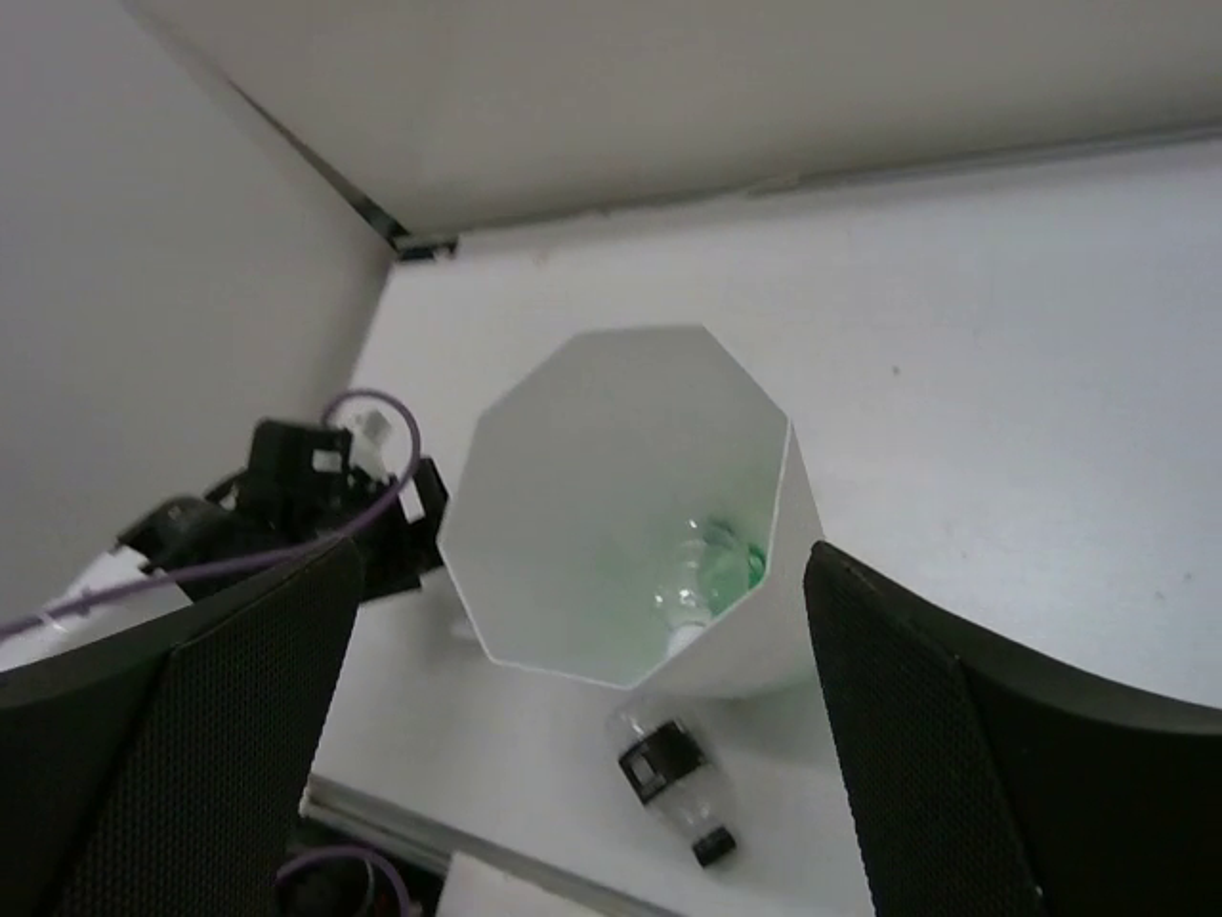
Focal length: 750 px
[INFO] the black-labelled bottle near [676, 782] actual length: 5.8 inches
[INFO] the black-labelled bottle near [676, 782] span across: 2.4 inches
